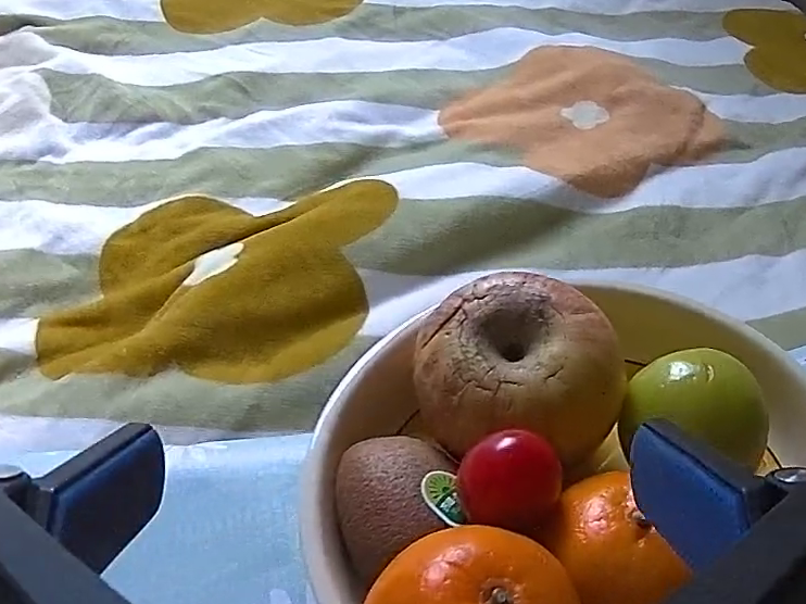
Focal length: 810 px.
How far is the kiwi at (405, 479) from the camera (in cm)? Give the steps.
Real size ~ 4.0 cm
Edge pixels: (340, 531), (442, 451)
Apparent size = sqrt((442 - 340)**2 + (531 - 451)**2) = 130 px
Depth = focal length * real size / apparent size = 810 * 4.0 / 130 = 24.9 cm
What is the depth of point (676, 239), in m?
0.662
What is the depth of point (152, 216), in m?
0.687
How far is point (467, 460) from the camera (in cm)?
22.7
